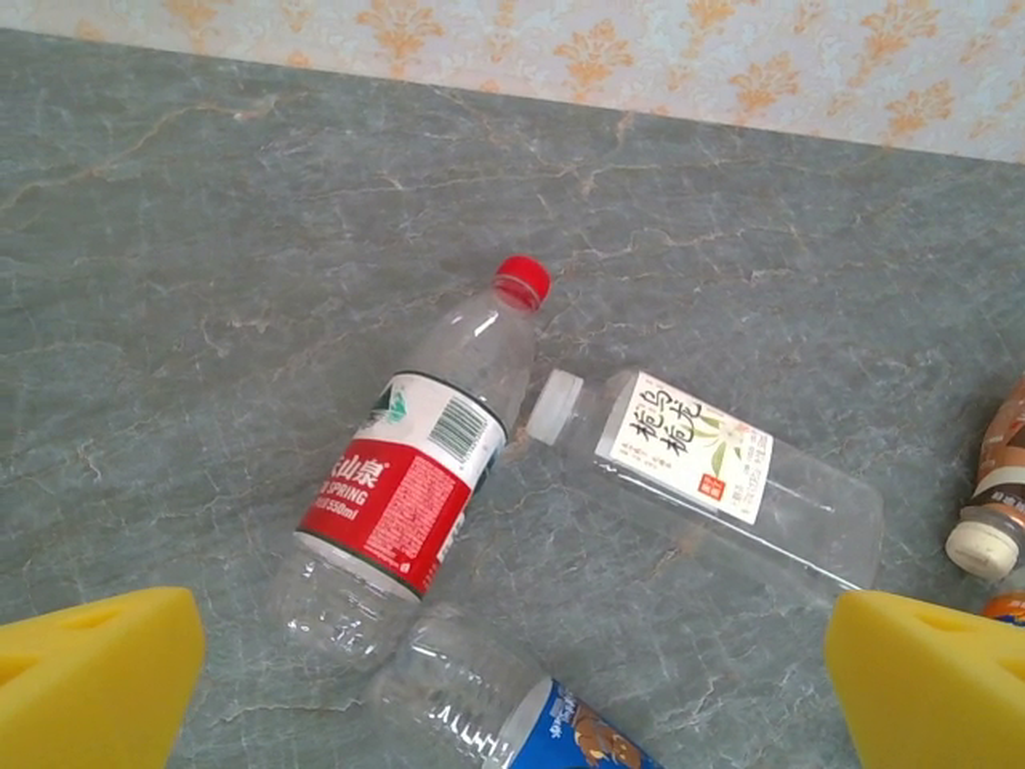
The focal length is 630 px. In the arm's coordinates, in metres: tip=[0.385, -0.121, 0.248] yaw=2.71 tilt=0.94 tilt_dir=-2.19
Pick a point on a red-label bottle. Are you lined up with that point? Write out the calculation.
Red-label bottle: pixel (401, 481)
Spot straight below the gripper: (406, 673)
Gap right in the image: about -0.008 m
Gap up in the image: about 0.078 m
Image right, in the arm's axes = (cos(yaw), sin(yaw)) = (cos(2.71), sin(2.71)) = (-0.908, 0.418)
Image up, in the arm's axes = (-sin(yaw), cos(yaw)) = (-0.418, -0.908)
Move = gap right * image right + gap up * image up = -0.008 * (-0.908, 0.418) + 0.078 * (-0.418, -0.908) = (-0.025, -0.074) m
Goal = tip + move = (0.385, -0.121) + (-0.025, -0.074) = (0.360, -0.195) m
Length of the move = sqrt((-0.025)^2 + (-0.074)^2) = 0.078 m
Lined up (within 0.02 m)? 0.078 >= 0.02, so no
